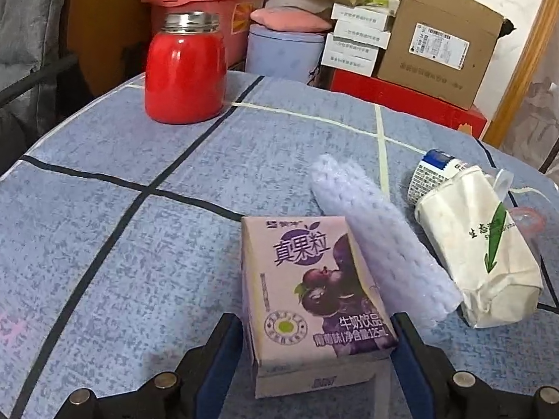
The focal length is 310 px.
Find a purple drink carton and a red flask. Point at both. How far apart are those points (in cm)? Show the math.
Purple drink carton: pixel (319, 327), depth ≈ 10.3 cm
Red flask: pixel (184, 82), depth ≈ 22.8 cm
Gap in the image plane ≈ 20.3 cm
Depth gap = 22.8 − 10.3 = 12.5 cm
Distance = √(gap in the image plane² + depth gap²) = √(20.3² + 12.5²) = 23.8 cm
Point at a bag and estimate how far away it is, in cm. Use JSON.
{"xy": [478, 243], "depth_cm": 15.9}
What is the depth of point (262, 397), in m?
0.113
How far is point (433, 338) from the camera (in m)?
0.151
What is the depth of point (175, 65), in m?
0.216
